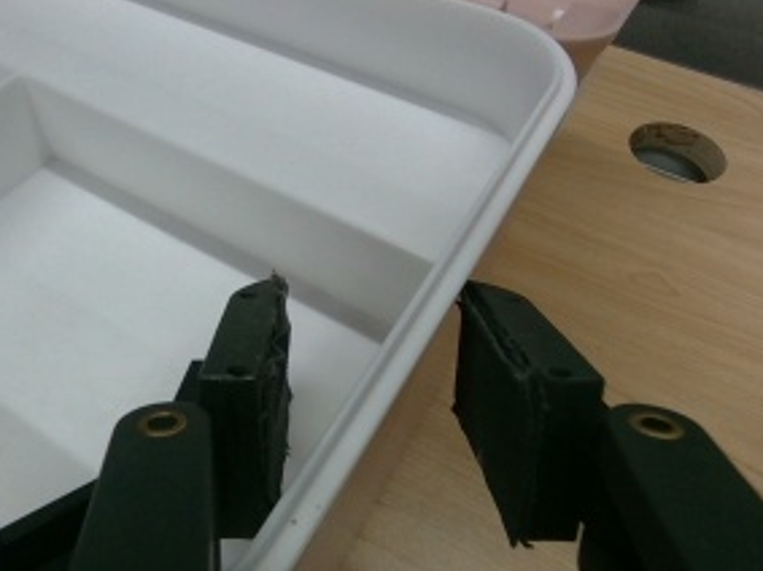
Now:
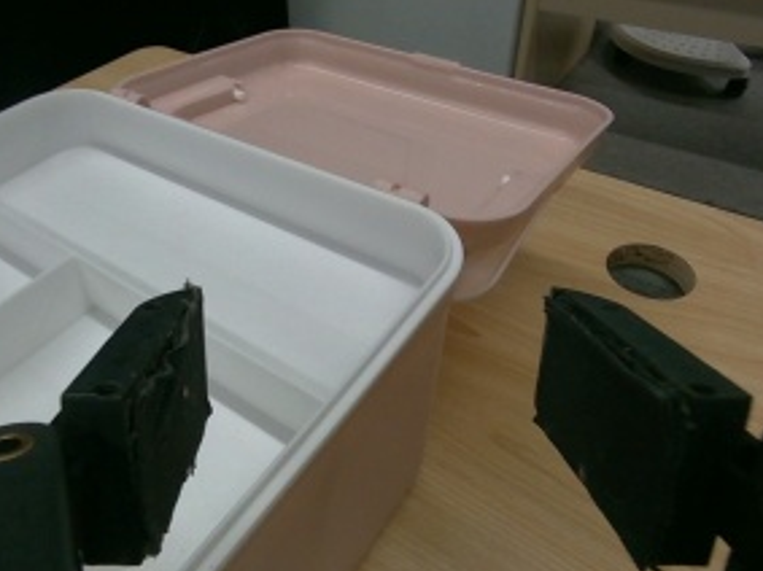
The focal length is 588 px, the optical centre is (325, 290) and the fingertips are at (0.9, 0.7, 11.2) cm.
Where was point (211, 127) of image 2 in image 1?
out of view
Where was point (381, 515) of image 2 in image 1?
[409, 428]
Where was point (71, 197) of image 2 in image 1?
[6, 20]
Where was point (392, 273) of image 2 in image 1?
[455, 114]
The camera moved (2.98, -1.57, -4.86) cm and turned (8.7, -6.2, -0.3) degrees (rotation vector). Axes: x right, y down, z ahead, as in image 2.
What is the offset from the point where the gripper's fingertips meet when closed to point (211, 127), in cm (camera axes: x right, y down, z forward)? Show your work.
Same point in image 1: out of view, so can't triangulate
Depth by eye ≈ 32.1 cm
Right of the camera = (x - centre x) * depth / focal length = (211 - 325) * 32.1 / 588 = -6.2 cm
Down from the camera = (y - centre y) * depth / focal length = (127 - 290) * 32.1 / 588 = -8.9 cm
From the fingertips = (right, down, depth) - fingertips = (-6.2, -8.9, 32.1) - (0.9, 0.7, 11.2) = (-7.1, -9.6, 20.9) cm
Would the fingertips close on that exact spot? no
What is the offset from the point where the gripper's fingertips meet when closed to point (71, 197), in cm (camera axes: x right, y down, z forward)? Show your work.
Same point in image 1: (6, 20)
Lens distortion: small
Without the rotation = (6, 20) rotated by (-8.7, 6.2, 0.3) degrees = (99, 131)
Disparity in y = 131 - 197 = -66 px
Pixels from centre = 131 - 290 = -159 px
Depth = (focal length * move down - pixels from centre * move ahead) / disparity = (588 * (-1.57) - (-159) * (-4.86)) / (-66) = (-923.16 - 772.74) / (-66) = -1695.9 / (-66) = 25.7 cm
Right of the camera = (x - centre x) * depth / focal length = (71 - 325) * 25.7 / 588 = -11.1 cm
Down from the camera = (y - centre y) * depth / focal length = (197 - 290) * 25.7 / 588 = -4.1 cm
From the fingertips = (right, down, depth) - fingertips = (-11.1, -4.1, 25.7) - (0.9, 0.7, 11.2) = (-12.0, -4.8, 14.5) cm
Would the fingertips close on that exact spot? no
